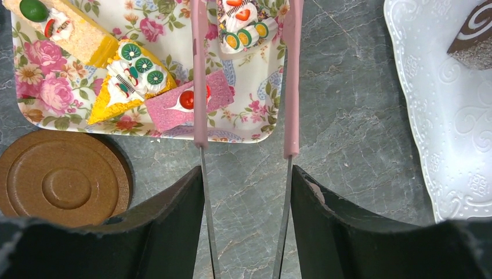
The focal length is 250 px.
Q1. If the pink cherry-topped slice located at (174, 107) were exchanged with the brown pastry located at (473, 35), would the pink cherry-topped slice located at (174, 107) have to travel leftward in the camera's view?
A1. no

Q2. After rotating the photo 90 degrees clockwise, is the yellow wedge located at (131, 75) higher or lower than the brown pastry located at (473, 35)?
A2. higher

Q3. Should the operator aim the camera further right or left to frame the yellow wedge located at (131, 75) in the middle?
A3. left

